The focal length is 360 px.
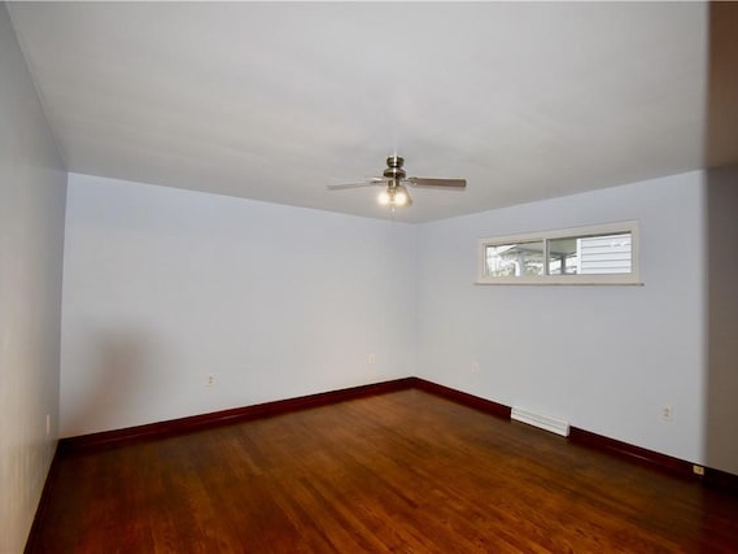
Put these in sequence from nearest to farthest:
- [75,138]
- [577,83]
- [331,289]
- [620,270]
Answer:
[577,83] < [75,138] < [620,270] < [331,289]

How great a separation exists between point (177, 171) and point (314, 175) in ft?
3.59

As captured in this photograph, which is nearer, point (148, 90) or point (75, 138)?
point (148, 90)

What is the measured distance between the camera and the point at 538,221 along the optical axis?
367cm

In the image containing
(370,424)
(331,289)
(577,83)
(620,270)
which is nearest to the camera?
(577,83)

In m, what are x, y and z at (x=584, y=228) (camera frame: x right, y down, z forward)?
(2.00, -0.45, 3.28)

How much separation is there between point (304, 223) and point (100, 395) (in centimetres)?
245

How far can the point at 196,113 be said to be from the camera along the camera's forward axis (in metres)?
1.98

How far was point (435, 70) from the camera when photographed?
1504 mm

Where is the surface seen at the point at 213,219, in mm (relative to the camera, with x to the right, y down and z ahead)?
(-1534, -568, 3704)

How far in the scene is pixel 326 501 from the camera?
7.78ft

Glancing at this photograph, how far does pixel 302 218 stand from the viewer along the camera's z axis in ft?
13.9

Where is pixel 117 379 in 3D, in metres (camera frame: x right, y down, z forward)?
(-2.15, 0.88, 3.25)

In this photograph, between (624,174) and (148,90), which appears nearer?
(148,90)

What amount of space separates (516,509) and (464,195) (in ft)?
8.45

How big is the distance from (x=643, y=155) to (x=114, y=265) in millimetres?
4187

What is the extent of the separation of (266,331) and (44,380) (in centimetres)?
185

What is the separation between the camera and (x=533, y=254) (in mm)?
3764

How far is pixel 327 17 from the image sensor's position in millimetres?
1245

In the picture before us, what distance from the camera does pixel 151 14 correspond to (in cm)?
127

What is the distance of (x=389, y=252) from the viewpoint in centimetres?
492

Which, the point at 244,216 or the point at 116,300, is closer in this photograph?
the point at 116,300

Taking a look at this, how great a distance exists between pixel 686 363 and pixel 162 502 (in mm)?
3799
